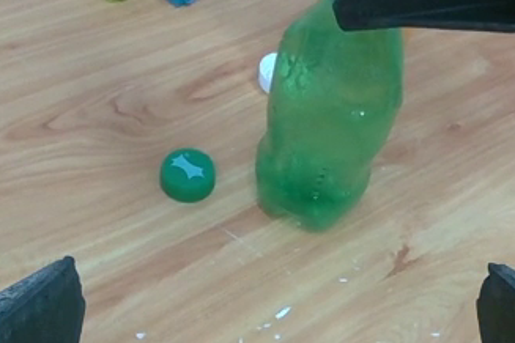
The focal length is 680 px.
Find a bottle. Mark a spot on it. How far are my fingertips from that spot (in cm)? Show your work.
Where the fingertips would meet: pixel (281, 278), depth ≈ 14.9 cm
Bottle: pixel (326, 121), depth ≈ 29.6 cm
Forward = object depth - fingertip depth = 29.6 - 14.9 = 14.7 cm
Right of the fingertips ≈ 1.8 cm
Down from the fingertips ≈ -5.1 cm
Distance = sqrt(forward^2 + right^2 + down^2) = sqrt(14.7^2 + 1.8^2 + (-5.1)^2) = 15.7 cm
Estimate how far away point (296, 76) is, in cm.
29.0
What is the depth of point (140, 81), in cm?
41.3
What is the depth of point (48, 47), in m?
0.42
